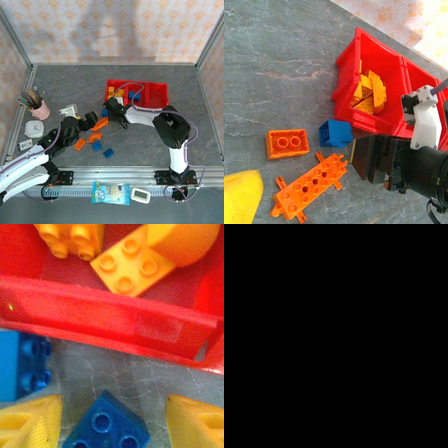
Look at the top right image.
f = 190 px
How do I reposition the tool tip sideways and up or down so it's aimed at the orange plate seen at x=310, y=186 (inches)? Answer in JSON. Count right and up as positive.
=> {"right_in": -2.1, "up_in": -4.6}
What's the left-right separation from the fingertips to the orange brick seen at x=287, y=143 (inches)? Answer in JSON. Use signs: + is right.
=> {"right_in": -3.3}
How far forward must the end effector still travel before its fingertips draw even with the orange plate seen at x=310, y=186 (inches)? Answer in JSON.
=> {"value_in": 3.9}
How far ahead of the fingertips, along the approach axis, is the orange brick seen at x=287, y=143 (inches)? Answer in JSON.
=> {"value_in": 4.9}
